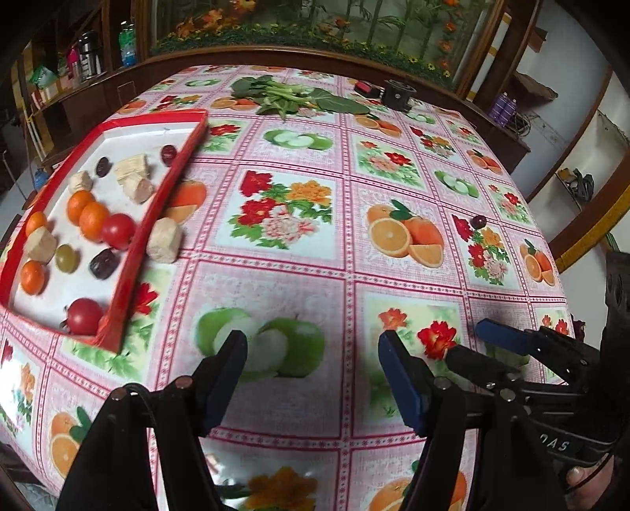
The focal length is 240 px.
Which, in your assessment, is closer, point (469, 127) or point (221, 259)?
point (221, 259)

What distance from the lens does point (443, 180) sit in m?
0.296

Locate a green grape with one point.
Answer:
(66,258)

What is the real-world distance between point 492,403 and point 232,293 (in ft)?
0.541

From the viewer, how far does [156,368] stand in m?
0.126

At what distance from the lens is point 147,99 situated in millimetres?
307

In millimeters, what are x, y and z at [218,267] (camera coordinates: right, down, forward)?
(-70, -3, 172)

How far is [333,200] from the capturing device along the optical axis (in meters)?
0.227

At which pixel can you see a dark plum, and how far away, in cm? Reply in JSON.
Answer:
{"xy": [478, 221], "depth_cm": 24.5}

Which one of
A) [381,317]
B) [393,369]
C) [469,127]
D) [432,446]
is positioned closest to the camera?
[432,446]

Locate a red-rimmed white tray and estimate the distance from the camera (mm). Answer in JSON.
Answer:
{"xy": [165, 184], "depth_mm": 172}

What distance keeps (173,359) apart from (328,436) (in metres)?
0.111

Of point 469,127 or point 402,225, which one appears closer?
point 402,225

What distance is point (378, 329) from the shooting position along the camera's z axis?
0.170 meters

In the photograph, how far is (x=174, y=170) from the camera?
183mm

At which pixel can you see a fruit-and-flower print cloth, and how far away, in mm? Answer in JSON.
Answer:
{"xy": [299, 393], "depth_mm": 138}

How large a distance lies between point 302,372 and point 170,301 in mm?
105

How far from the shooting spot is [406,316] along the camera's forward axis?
179mm

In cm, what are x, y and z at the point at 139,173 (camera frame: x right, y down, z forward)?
(-17.4, -9.9, 18.4)

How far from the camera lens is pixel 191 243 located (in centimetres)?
17.8

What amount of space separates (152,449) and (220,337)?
96mm
